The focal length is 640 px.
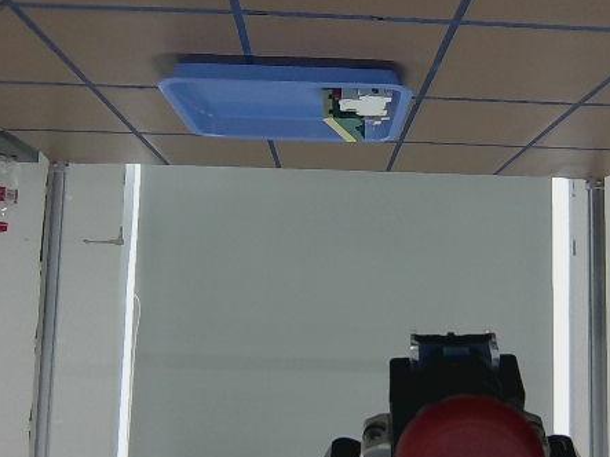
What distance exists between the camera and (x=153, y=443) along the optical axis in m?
2.471

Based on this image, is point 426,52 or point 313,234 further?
point 313,234

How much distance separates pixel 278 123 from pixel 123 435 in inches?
71.86

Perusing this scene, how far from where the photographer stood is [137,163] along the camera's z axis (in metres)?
1.419

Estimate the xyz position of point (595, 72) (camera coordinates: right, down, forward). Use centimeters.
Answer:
(37.9, -20.5, 82.1)

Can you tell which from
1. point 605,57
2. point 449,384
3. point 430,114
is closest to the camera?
point 449,384

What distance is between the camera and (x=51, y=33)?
784 mm

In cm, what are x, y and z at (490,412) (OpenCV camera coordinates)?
(5.4, 5.3, 18.0)

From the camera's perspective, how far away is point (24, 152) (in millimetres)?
1374

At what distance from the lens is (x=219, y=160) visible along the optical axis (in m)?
1.360

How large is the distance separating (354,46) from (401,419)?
626mm

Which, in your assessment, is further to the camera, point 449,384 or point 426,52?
point 426,52

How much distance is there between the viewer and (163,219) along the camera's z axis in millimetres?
2564

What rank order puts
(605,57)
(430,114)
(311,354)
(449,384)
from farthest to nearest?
(311,354), (430,114), (605,57), (449,384)

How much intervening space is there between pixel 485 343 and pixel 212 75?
0.689 m

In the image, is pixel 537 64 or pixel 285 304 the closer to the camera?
pixel 537 64

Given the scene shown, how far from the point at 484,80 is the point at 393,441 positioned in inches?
28.91

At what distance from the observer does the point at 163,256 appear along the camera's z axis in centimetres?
254.9

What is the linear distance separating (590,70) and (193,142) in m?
0.714

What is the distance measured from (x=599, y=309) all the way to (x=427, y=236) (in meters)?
1.146

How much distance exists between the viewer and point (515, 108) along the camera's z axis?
966 mm

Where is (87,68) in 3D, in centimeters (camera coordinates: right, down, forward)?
(-28.8, -21.3, 88.6)

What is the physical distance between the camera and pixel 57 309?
1.393 m
